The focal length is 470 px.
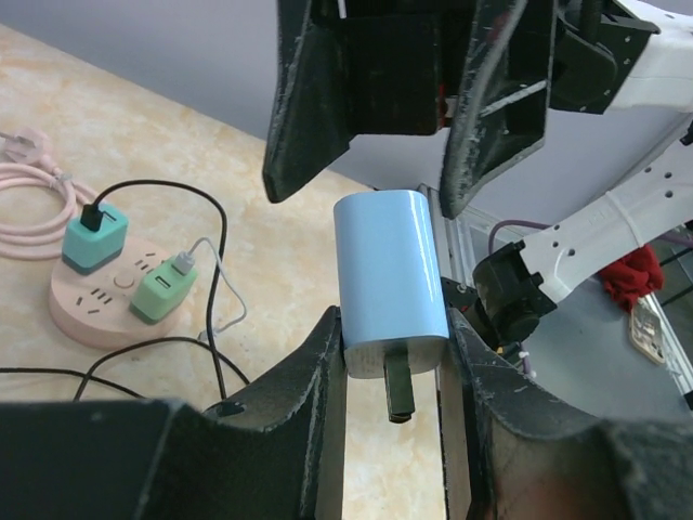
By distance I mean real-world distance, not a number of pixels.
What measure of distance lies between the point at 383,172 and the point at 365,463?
491 mm

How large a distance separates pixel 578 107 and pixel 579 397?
482mm

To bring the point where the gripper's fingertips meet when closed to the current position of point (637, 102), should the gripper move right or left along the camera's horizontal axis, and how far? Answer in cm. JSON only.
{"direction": "right", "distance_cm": 17.9}

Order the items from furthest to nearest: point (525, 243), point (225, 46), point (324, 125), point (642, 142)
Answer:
point (642, 142) → point (225, 46) → point (525, 243) → point (324, 125)

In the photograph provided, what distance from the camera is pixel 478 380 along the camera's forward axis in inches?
3.45

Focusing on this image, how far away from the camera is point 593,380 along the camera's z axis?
658mm

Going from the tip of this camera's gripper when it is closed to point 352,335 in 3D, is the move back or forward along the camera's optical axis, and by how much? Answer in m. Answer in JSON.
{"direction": "back", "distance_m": 0.035}

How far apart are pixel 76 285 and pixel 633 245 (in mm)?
496

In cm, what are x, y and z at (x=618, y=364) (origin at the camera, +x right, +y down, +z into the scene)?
(44.1, 17.0, 71.3)

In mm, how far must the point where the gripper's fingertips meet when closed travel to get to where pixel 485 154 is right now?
65

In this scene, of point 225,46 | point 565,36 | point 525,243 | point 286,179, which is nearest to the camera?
point 286,179

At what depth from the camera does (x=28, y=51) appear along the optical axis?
590mm

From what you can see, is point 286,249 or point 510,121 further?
point 286,249

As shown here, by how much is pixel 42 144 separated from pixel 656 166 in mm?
579

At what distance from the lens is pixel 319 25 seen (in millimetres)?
175

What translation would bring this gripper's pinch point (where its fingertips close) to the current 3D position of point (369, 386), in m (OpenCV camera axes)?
(0.009, 0.113, 0.342)

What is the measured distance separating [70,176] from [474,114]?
0.46 m

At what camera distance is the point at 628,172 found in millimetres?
745

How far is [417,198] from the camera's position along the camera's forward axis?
12.6 centimetres

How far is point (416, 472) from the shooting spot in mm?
447

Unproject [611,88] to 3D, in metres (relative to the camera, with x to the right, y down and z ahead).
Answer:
(0.167, -0.109, 0.277)

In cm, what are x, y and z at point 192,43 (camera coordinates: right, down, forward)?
(-20.8, -29.3, 65.7)

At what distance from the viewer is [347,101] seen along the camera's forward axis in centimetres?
20.4

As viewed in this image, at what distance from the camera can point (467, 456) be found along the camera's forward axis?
92mm

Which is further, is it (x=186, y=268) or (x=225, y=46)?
(x=225, y=46)

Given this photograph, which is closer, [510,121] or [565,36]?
[510,121]

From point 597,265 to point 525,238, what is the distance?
0.08 m
